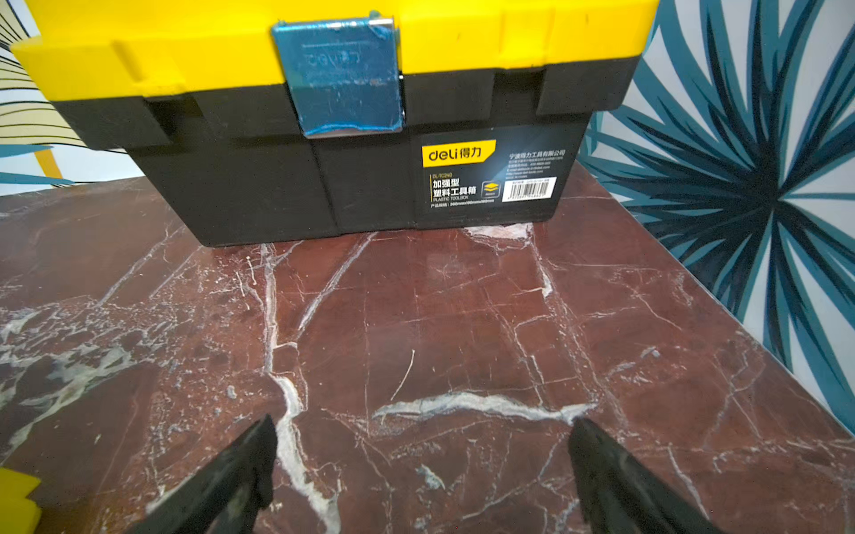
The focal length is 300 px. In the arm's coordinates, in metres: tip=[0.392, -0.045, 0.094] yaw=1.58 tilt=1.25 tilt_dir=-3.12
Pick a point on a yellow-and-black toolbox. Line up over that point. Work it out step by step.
Yellow-and-black toolbox: at (323, 115)
Where the gripper would land: (424, 491)
Gap right in the picture ≈ -0.056 m
Gap up in the picture ≈ 0.161 m
Picture right, in the arm's axes = (cos(yaw), sin(yaw)) = (cos(1.58), sin(1.58)) = (-0.009, 1.000)
Picture up, in the arm's axes = (-sin(yaw), cos(yaw)) = (-1.000, -0.009)
Move = gap right × picture right + gap up × picture up = -0.056 × (-0.009, 1.000) + 0.161 × (-1.000, -0.009) = (-0.160, -0.057) m
Target = tip + move = (0.392, -0.045) + (-0.160, -0.057) = (0.232, -0.102) m
Length of the move = √((-0.160)² + (-0.057)²) = 0.170 m
Lined up before moving (within 0.02 m)? 0.170 ≥ 0.02, so no
